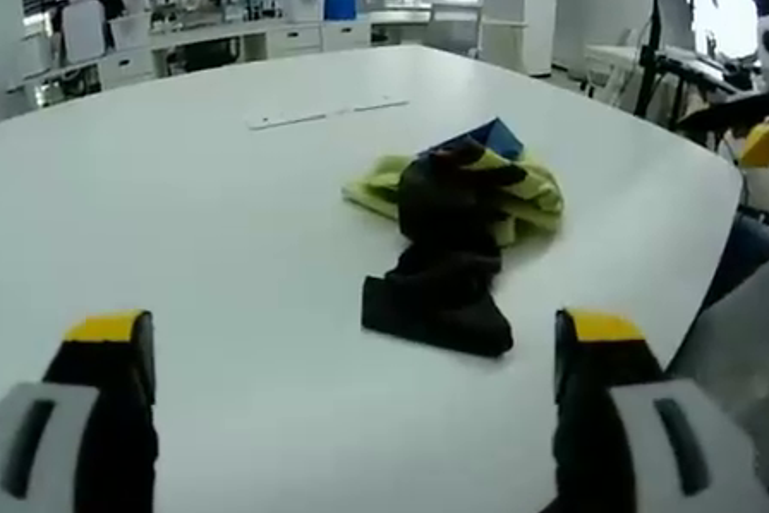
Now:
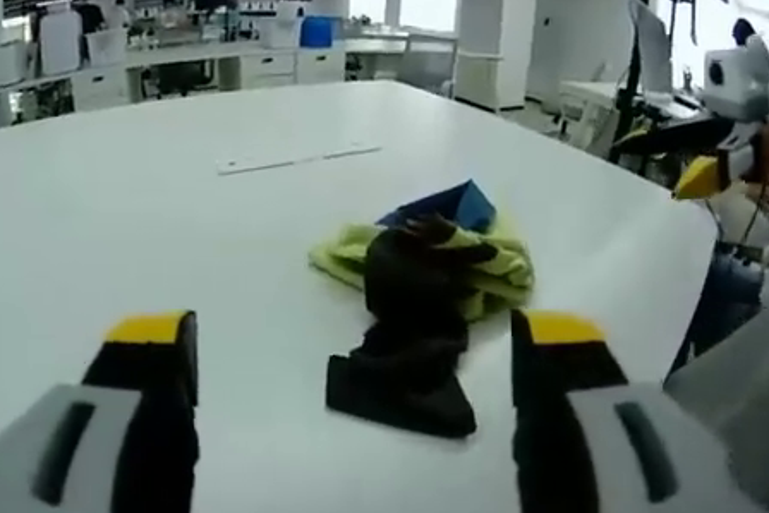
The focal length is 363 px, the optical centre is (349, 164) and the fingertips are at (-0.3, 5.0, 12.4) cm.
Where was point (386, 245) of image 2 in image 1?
[418, 171]
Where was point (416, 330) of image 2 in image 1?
[446, 244]
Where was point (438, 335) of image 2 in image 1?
[468, 249]
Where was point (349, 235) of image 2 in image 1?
[383, 166]
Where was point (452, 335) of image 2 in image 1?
[483, 251]
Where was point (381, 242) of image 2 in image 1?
[414, 169]
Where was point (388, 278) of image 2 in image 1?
[420, 200]
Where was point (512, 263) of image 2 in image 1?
[541, 187]
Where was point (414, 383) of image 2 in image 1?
[448, 300]
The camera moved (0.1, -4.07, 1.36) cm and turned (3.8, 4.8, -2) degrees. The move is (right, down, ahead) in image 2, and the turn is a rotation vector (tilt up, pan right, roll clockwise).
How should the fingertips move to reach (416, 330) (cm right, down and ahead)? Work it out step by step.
Same point in image 1: (446, 244)
Lens distortion: too large to triangulate
Estimated depth ≈ 24.9 cm
Right of the camera ≈ 5.0 cm
Down from the camera ≈ 12.5 cm
From the fingertips = (right, down, depth) - fingertips = (5.0, 12.5, 24.9) - (-0.3, 5.0, 12.4) = (5.3, 7.5, 12.5) cm
Between the fingers? no
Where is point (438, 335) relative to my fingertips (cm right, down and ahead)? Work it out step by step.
Same point in image 1: (468, 249)
Lens distortion: too large to triangulate
Estimated depth ≈ 24.0 cm
Right of the camera ≈ 6.6 cm
Down from the camera ≈ 12.6 cm
From the fingertips = (right, down, depth) - fingertips = (6.6, 12.6, 24.0) - (-0.3, 5.0, 12.4) = (6.9, 7.6, 11.6) cm
Between the fingers? no
